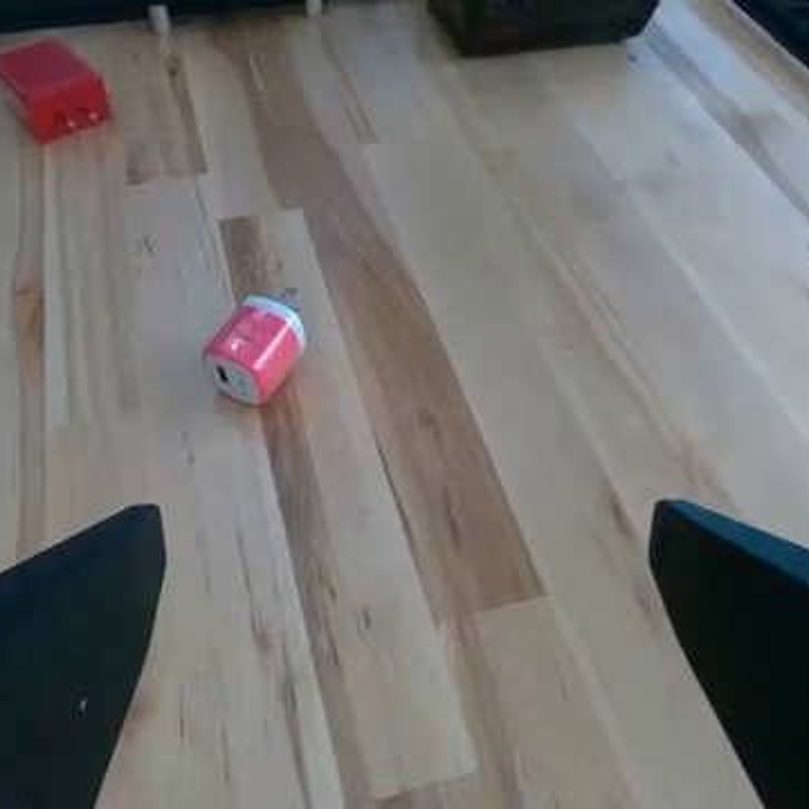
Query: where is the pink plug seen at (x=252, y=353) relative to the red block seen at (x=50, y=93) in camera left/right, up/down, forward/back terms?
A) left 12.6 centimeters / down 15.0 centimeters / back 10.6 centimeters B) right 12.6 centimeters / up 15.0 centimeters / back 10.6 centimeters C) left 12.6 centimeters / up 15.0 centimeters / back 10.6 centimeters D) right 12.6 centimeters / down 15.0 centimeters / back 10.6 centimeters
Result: D
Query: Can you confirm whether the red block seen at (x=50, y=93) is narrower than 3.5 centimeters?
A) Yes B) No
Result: B
